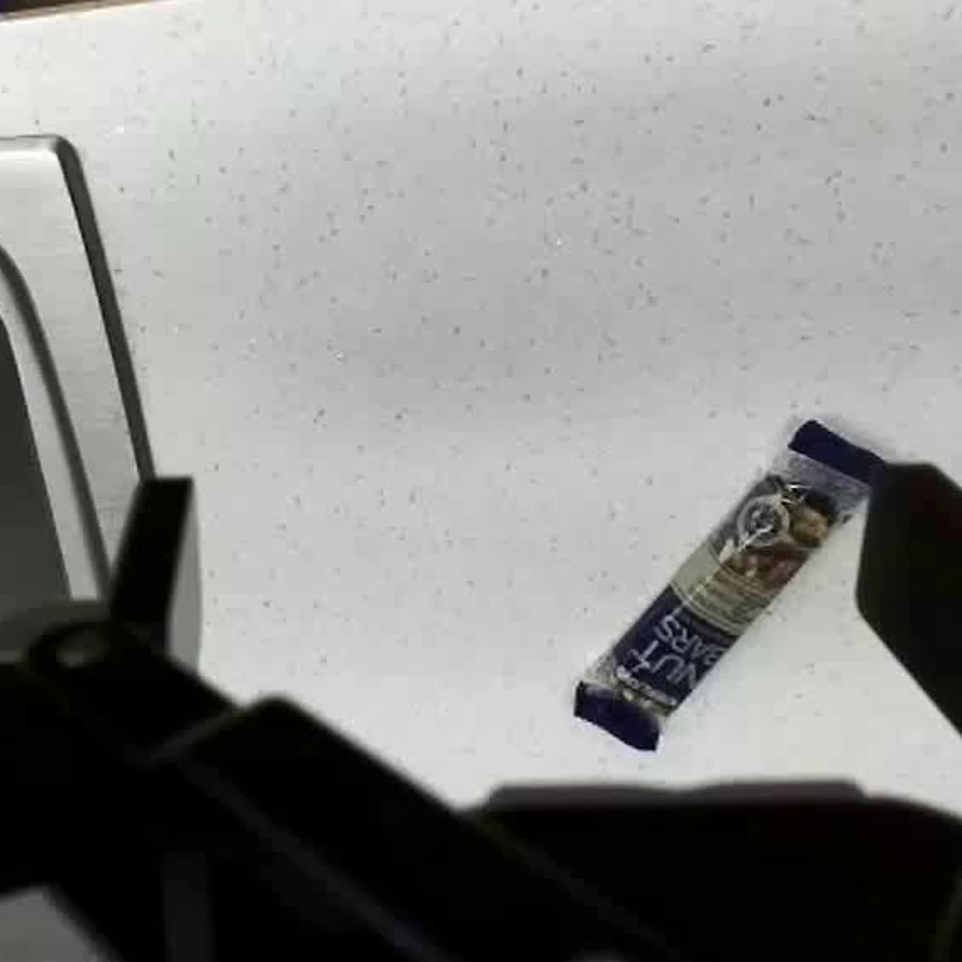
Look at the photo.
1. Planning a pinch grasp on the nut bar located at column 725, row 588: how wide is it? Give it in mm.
36 mm
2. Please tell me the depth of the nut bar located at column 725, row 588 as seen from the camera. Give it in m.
0.489 m
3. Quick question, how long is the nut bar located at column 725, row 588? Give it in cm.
15.8 cm
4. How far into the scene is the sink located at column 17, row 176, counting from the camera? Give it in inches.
18.5 in
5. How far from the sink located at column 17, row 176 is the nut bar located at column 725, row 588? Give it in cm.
32.0 cm
